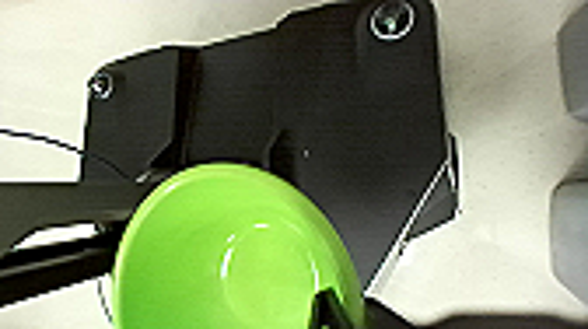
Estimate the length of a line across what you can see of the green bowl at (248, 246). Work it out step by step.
Real size ≈ 10.6 cm
Opposite edges: (120, 246), (344, 246)
Size in the image = 344 − 120 = 224 px
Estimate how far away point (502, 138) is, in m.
0.612
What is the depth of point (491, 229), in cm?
61.1
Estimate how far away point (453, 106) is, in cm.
64.0
